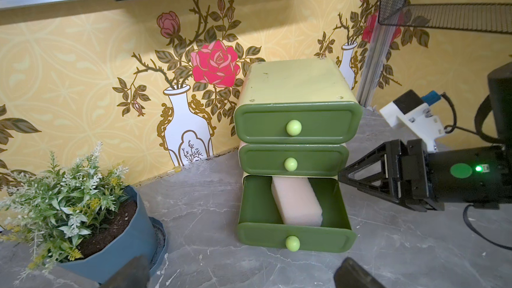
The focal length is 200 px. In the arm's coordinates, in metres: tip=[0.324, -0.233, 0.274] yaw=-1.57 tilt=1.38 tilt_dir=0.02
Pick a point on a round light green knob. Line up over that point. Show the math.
Round light green knob: pixel (294, 125)
Going straight down, the gripper lands: below the image
Error right in the image ≈ 0.080 m
Error up in the image ≈ 0.219 m
Image right, in the arm's axes = (cos(yaw), sin(yaw)) = (cos(-1.57), sin(-1.57)) = (0.001, -1.000)
Image up, in the arm's axes = (-sin(yaw), cos(yaw)) = (1.000, 0.001)
Move = error right · image right + error up · image up = 0.080 · (0.001, -1.000) + 0.219 · (1.000, 0.001) = (0.219, -0.080) m
Goal = tip + move = (0.324, -0.233) + (0.219, -0.080) = (0.543, -0.313) m
Distance to move = √(0.219² + (-0.080)²) = 0.233 m
Lined up already (within 0.02 m)? 0.233 ≥ 0.02, so no
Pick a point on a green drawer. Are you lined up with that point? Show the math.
Green drawer: pixel (322, 159)
Going straight down, the gripper lands: below the image
Error right in the image ≈ 0.129 m
Error up in the image ≈ 0.211 m
Image right, in the arm's axes = (cos(yaw), sin(yaw)) = (cos(-1.57), sin(-1.57)) = (0.001, -1.000)
Image up, in the arm's axes = (-sin(yaw), cos(yaw)) = (1.000, 0.001)
Move = error right · image right + error up · image up = 0.129 · (0.001, -1.000) + 0.211 · (1.000, 0.001) = (0.211, -0.129) m
Goal = tip + move = (0.324, -0.233) + (0.211, -0.129) = (0.535, -0.362) m
Distance to move = √(0.211² + (-0.129)²) = 0.247 m
Lined up (within 0.02 m)? 0.247 ≥ 0.02, so no
